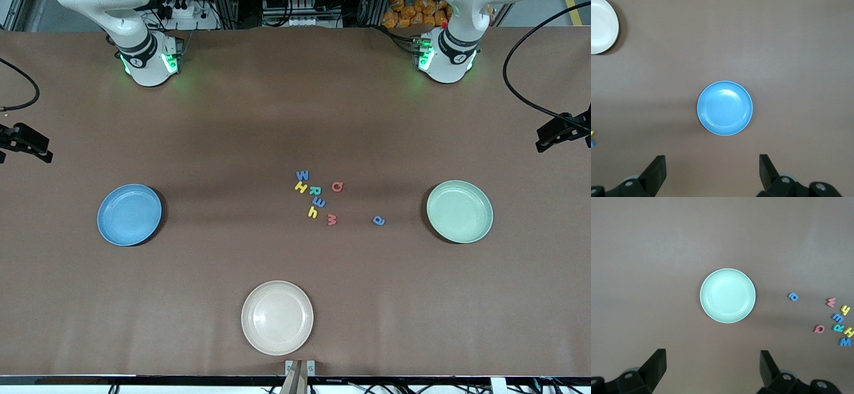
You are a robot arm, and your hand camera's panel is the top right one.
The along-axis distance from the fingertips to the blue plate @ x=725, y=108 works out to 0.418 metres.
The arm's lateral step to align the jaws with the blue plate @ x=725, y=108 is 0.021 metres right.
